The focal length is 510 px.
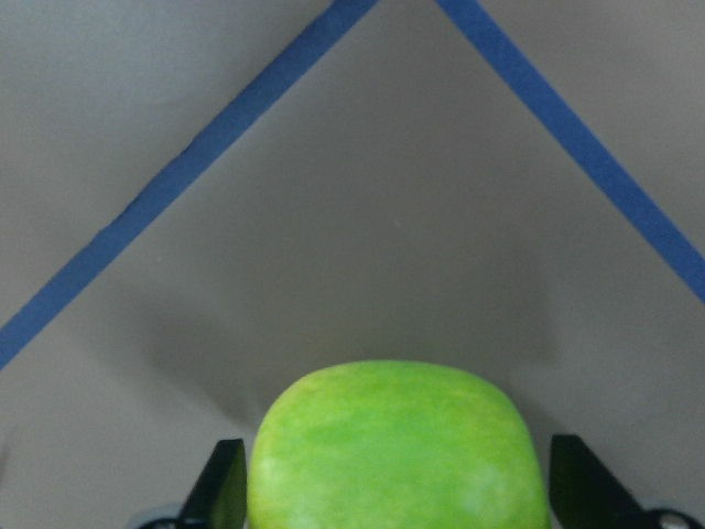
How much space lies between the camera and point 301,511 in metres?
0.126

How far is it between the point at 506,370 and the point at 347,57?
0.375ft

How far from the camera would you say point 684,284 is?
0.168 metres

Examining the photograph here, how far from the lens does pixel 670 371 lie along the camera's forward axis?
17.1 cm

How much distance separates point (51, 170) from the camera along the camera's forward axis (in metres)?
0.164

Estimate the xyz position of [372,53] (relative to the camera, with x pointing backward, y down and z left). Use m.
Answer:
(-0.162, -0.067, -0.006)

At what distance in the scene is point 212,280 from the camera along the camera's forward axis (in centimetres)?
16.8

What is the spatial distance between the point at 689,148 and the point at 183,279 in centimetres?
16.9

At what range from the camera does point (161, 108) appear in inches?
6.40

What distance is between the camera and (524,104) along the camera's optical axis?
0.163 m

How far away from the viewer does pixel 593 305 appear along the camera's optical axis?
169mm

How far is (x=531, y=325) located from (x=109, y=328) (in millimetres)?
140

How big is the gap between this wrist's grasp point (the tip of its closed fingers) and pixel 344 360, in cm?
3.2

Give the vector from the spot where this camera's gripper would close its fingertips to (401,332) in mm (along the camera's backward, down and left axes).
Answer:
(-9, -36, -3)

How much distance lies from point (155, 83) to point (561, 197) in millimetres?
135

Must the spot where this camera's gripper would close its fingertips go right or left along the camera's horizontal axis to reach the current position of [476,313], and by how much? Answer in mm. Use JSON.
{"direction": "right", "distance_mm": 28}

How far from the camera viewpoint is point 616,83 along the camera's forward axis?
0.162m

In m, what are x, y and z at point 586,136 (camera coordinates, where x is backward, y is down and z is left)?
(-0.164, -0.042, -0.074)

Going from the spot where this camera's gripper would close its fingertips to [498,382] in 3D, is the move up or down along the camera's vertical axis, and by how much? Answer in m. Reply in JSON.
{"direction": "up", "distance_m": 0.018}

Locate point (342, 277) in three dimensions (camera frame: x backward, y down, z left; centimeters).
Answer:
(-16.8, 0.3, 0.4)

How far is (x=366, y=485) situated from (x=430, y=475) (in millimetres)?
16

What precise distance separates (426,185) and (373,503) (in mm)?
95
